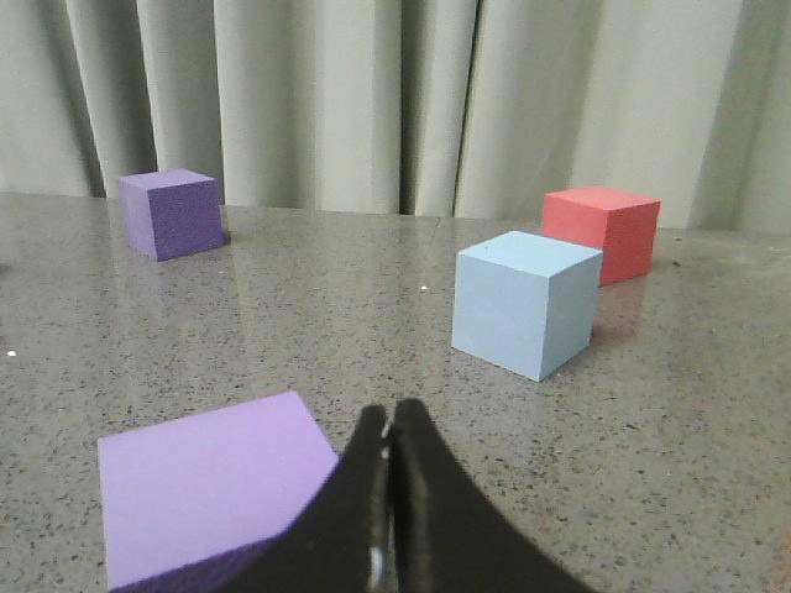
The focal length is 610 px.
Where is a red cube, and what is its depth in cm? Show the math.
Position in the image: (601, 231)
Endpoints: (541, 227), (652, 243)
Size in the image = √((652 − 541)² + (243 − 227)²) = 112 px
Physical size ≈ 8.4 cm
Depth = focal length × physical size ÷ size in the image = 610 × 8.4 ÷ 112 = 45.8 cm
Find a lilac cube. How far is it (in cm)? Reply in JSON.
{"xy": [210, 488], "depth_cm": 16.1}
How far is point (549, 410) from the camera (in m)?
0.304
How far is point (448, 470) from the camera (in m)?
0.087
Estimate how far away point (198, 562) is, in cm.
13.9
